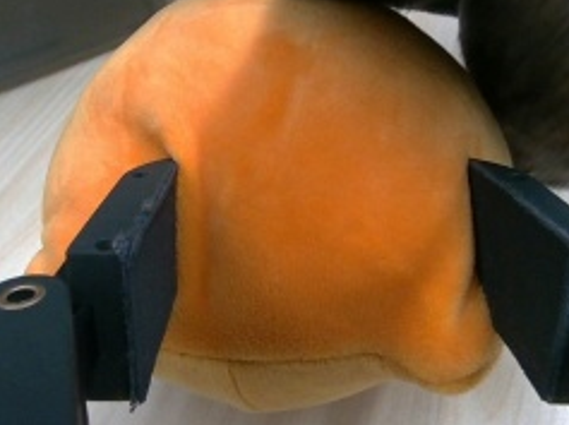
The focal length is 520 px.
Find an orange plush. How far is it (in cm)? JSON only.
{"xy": [313, 111], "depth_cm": 8.7}
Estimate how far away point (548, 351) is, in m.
0.073
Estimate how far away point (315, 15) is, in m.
0.092
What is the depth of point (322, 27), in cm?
9.1
